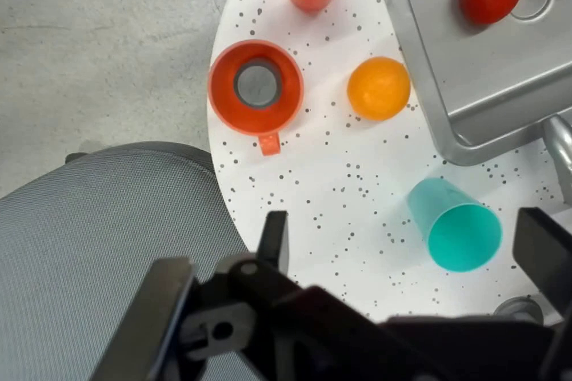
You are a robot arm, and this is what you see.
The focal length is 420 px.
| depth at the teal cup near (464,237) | 0.28 meters |
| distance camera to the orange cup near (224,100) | 0.26 meters |
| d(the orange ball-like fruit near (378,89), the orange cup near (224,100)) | 0.10 meters |
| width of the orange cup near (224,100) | 0.06 meters |
